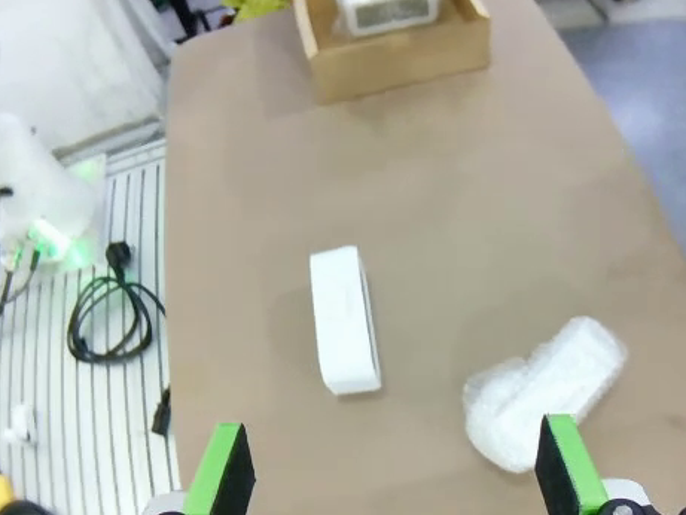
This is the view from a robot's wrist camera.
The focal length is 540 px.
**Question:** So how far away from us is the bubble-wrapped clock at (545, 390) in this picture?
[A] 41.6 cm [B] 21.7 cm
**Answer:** A

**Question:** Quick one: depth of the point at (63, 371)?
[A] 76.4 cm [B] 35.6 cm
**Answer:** A

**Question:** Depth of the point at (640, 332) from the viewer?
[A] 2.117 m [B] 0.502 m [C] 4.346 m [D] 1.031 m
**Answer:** B

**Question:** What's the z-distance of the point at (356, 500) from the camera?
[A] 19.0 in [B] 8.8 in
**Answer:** A

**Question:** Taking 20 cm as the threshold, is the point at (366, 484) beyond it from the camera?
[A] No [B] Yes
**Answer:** B

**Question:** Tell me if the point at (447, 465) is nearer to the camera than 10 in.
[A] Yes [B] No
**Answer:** B

